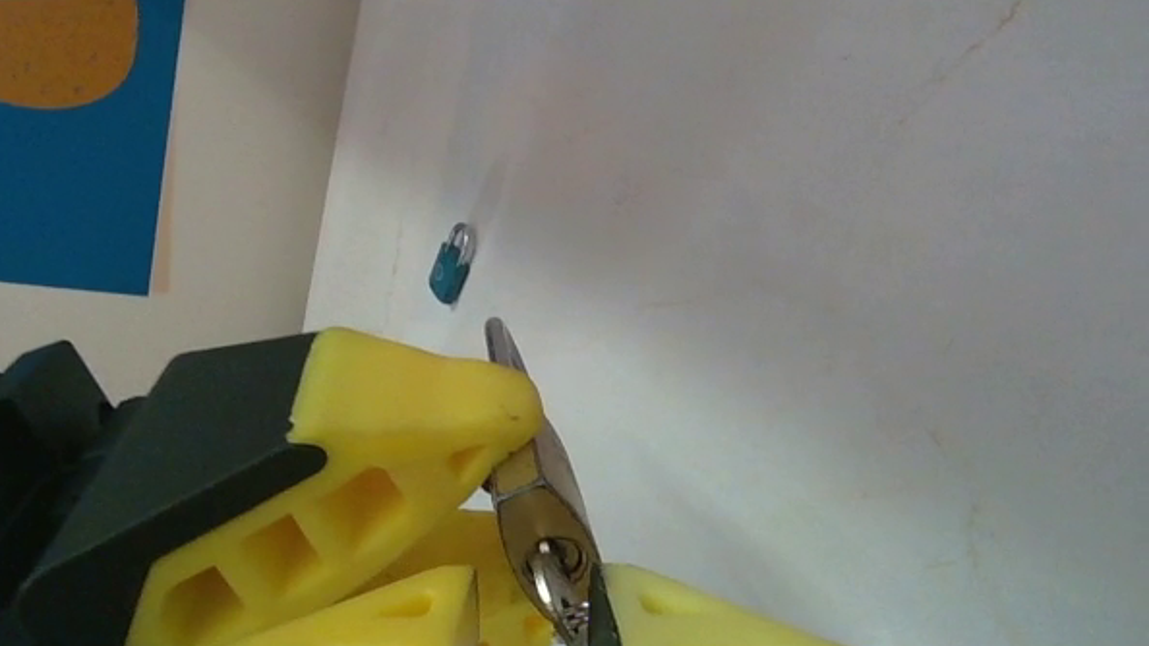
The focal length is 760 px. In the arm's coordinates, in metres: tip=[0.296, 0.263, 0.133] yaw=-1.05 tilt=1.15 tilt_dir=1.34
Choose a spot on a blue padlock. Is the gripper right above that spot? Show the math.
Blue padlock: pixel (449, 271)
Where the gripper would land: (1036, 558)
Offset right in the image ≈ -0.266 m
Offset up in the image ≈ 0.125 m
Image right, in the arm's axes = (cos(yaw), sin(yaw)) = (cos(-1.05), sin(-1.05)) = (0.498, -0.867)
Image up, in the arm's axes = (-sin(yaw), cos(yaw)) = (0.867, 0.498)
Move = offset right × image right + offset up × image up = -0.266 × (0.498, -0.867) + 0.125 × (0.867, 0.498) = (-0.024, 0.293) m
Target = tip + move = (0.296, 0.263) + (-0.024, 0.293) = (0.272, 0.556) m
Length of the move = √((-0.024)² + 0.293²) = 0.294 m
Lined up (within 0.02 m)? 0.294 ≥ 0.02, so no
